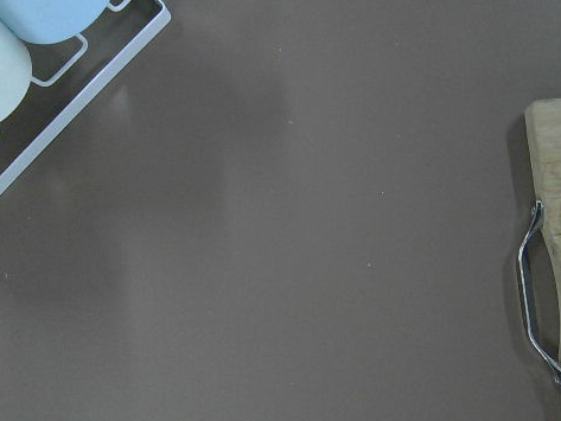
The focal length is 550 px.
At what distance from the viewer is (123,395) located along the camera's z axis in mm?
363

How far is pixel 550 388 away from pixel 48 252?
13.42 inches

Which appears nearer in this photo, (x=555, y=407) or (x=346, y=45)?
(x=555, y=407)

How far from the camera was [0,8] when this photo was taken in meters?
0.291

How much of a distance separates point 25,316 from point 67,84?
0.543 ft

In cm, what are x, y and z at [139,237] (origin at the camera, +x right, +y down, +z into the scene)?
(-9.6, 1.9, 37.9)

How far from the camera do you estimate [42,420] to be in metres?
0.367

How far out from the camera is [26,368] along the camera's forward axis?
374 millimetres

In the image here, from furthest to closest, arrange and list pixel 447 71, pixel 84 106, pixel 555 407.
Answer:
pixel 84 106
pixel 447 71
pixel 555 407

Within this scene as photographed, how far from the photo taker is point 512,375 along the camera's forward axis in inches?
13.16

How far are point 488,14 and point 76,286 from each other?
0.334 meters

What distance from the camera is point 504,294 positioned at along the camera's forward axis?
343 millimetres

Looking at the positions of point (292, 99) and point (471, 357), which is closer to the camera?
point (471, 357)

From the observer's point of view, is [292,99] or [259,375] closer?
[259,375]

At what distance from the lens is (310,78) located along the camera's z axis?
1.251 ft

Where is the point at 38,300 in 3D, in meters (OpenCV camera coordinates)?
(-0.166, 0.062, 0.380)

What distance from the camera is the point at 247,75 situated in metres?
0.387

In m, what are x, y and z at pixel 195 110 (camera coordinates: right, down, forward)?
(-0.059, -0.069, 0.388)

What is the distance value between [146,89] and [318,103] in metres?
0.122

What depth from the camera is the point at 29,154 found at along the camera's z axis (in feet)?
1.285

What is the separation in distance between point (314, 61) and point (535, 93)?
0.482ft

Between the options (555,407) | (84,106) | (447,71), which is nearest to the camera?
(555,407)

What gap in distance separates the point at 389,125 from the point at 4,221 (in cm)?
27.6
